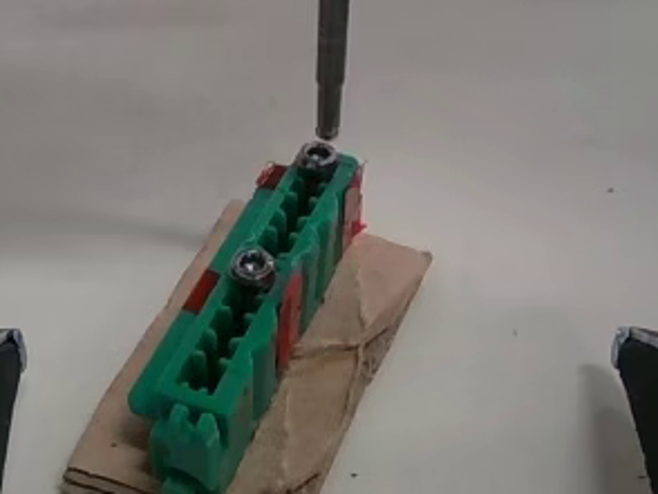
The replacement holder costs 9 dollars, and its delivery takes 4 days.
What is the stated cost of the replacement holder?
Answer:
The replacement holder costs 9 dollars.
How far apart, point to point, are the spot at <549, 220> and the point located at <258, 358>? In m, please. Return JSON.
Answer:
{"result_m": 0.056}
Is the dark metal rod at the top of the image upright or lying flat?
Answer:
Upright
Tell me how far into the scene the point located at <258, 358> sits, measured from the camera. In m, please. Return JSON.
Answer:
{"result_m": 0.093}
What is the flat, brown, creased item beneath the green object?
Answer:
It is a piece of cardboard.
How much farther from the camera is the spot at <540, 124> than the spot at <477, 468>? In m, please. Return JSON.
Answer:
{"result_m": 0.050}
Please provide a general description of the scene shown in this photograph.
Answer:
A green plastic holder with red patches rests above a pale surface, and two round metal pieces sit along its top. A dark metal rod enters from the top of the image, and dark gripper tips are visible at the left and right edges.
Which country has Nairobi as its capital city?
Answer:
Kenya
